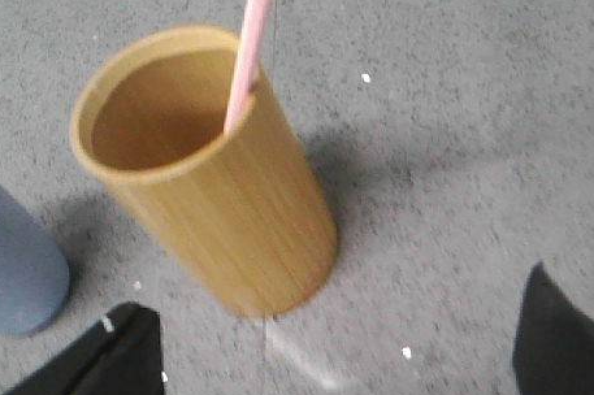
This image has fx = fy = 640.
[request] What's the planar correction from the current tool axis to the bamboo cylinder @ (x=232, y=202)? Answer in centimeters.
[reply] left by 4.1 centimetres, down by 3.3 centimetres
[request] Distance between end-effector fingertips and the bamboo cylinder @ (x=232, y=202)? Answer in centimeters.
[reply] 14.8 centimetres
